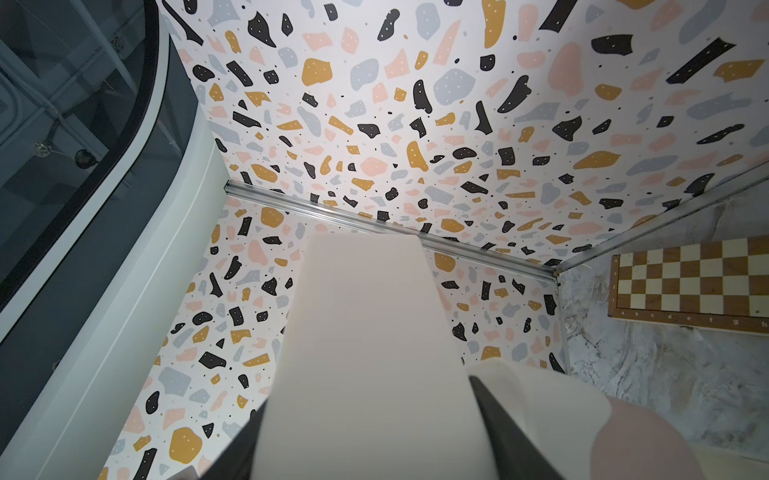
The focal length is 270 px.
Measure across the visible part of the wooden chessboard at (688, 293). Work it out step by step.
True span: about 11.8 cm
Edges: (688, 245), (688, 325)
Apparent span = 325 - 245 = 80 px
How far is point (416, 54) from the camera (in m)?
0.387
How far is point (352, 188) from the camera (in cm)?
66.7
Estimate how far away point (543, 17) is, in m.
0.323
